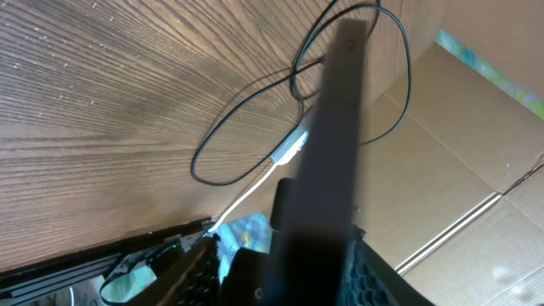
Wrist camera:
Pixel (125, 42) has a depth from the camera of 7.8 in.
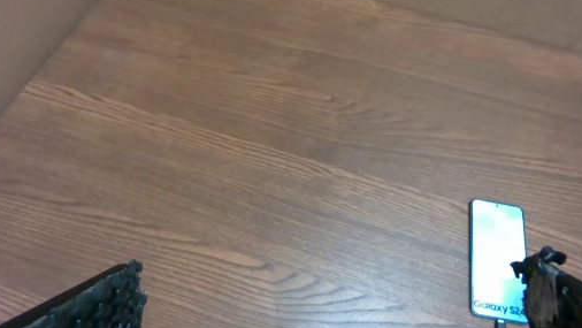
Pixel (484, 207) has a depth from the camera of 20.3 in.
